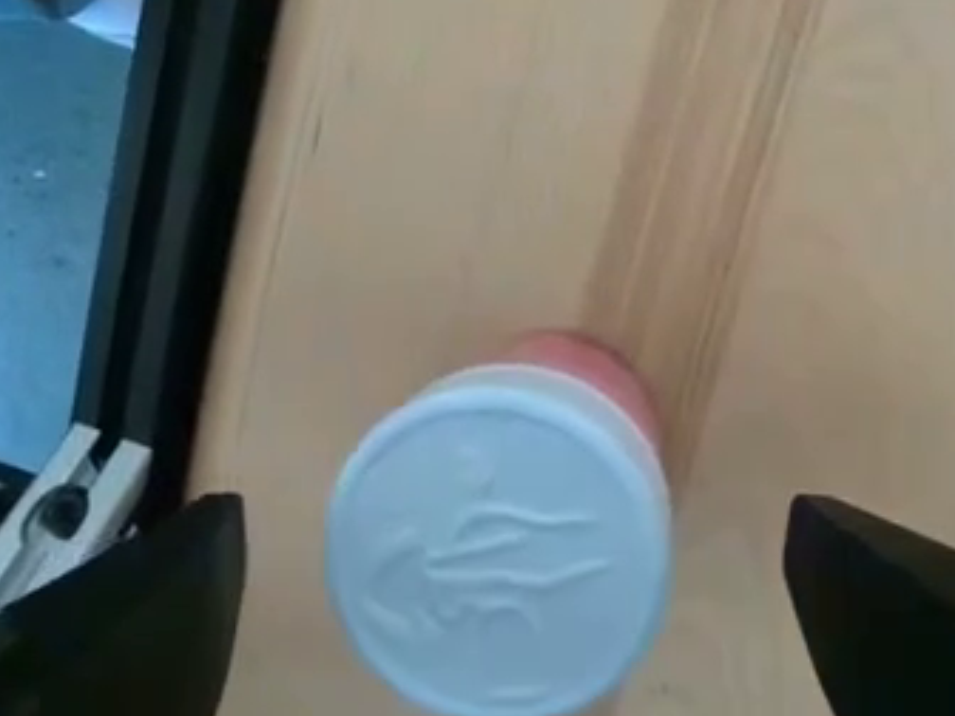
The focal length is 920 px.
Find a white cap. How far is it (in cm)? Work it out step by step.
Pixel: (501, 495)
Edges: (328, 544), (666, 544)
Size in the image = 666 - 328 = 338 px
True size ≈ 3.8 cm
Depth = focal length × true size / size in the image = 920 × 3.8 / 338 = 10.3 cm
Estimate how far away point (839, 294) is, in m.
0.164
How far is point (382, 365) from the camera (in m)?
0.187
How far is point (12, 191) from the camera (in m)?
1.117
